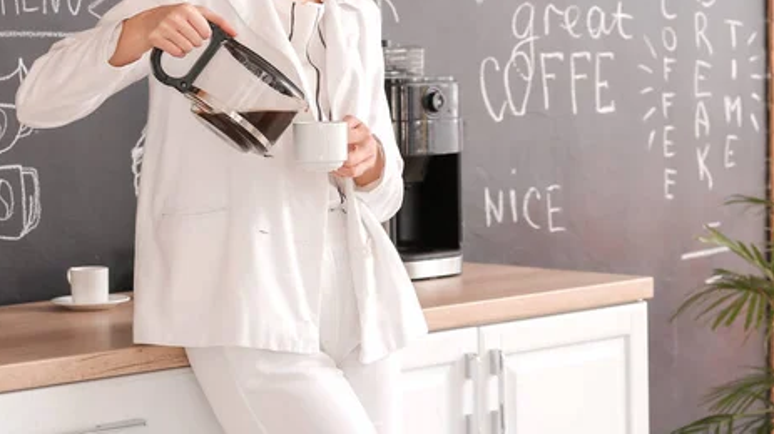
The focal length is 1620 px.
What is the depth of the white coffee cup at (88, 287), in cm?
284.0
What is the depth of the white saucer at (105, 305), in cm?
285.4
